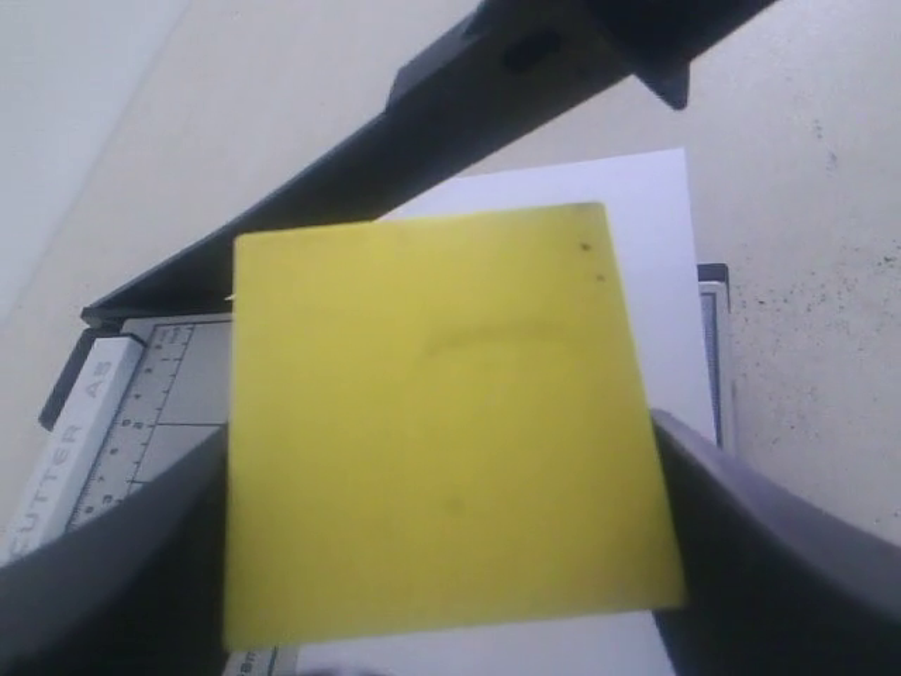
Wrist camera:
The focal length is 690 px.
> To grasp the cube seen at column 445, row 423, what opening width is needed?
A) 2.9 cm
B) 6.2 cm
B
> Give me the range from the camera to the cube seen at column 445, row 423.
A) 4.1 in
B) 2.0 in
A
